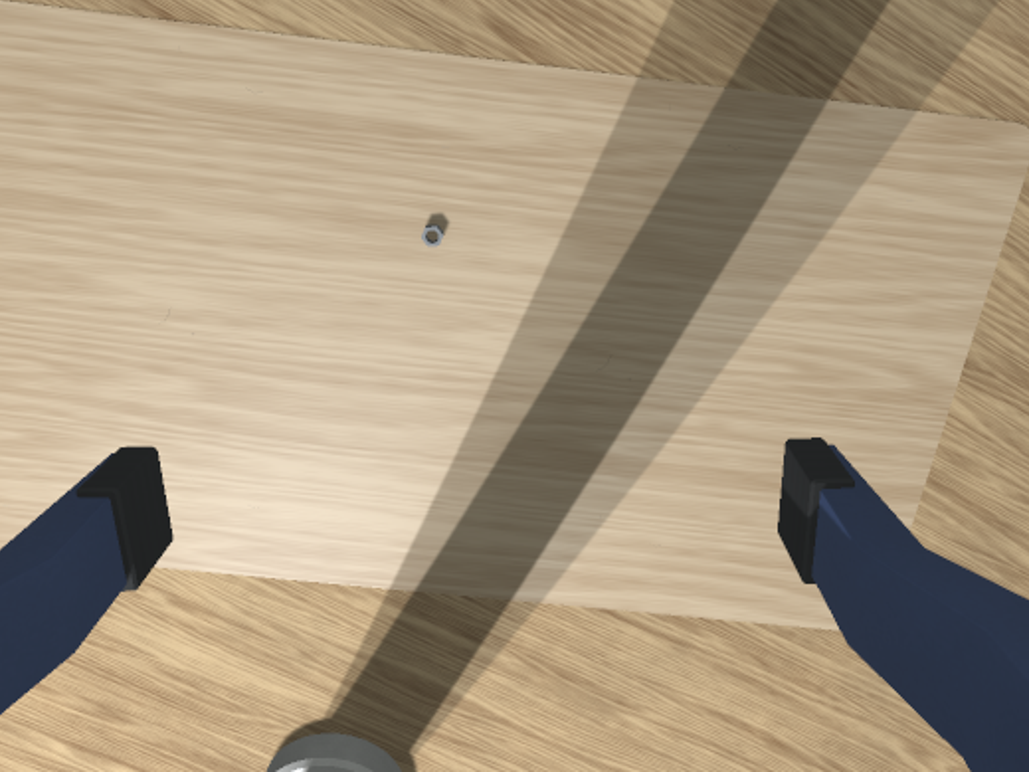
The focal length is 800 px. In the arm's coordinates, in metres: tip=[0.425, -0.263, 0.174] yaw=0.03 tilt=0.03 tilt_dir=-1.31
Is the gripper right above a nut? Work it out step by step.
Nut: pixel (432, 242)
Where the gripper would land: (507, 191)
Offset right in the picture ≈ -0.037 m
Offset up in the picture ≈ -0.024 m
Picture right, in the arm's axes = (cos(yaw), sin(yaw)) = (cos(0.03), sin(0.03)) = (1.000, 0.030)
Picture up, in the arm's axes = (-sin(yaw), cos(yaw)) = (-0.030, 1.000)
Move = offset right · picture right + offset up · picture up = -0.037 · (1.000, 0.030) + (-0.024) · (-0.030, 1.000) = (-0.036, -0.025) m
New position = tip + move = (0.425, -0.263) + (-0.036, -0.025) = (0.389, -0.288) m
Length of the move = √((-0.036)² + (-0.025)²) = 0.044 m
Lined up (within 0.02 m)? 0.044 ≥ 0.02, so no
